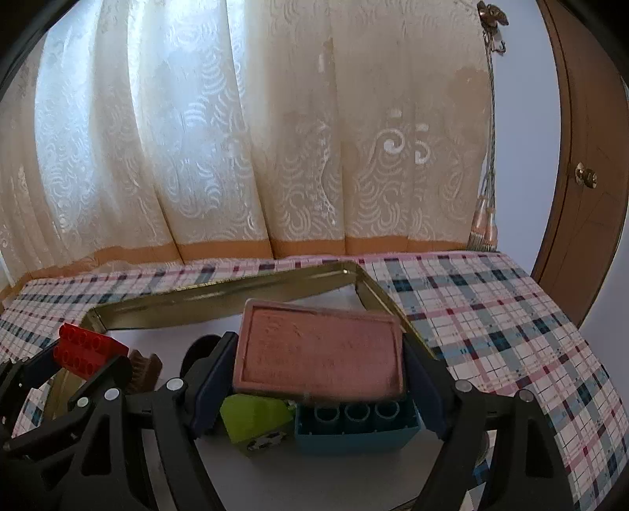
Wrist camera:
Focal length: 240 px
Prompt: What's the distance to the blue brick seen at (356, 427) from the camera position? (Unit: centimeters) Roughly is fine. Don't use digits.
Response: ten centimetres

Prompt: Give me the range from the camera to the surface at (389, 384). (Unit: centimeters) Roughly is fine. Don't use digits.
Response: nine centimetres

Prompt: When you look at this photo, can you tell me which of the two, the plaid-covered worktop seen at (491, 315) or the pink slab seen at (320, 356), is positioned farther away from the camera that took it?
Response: the plaid-covered worktop

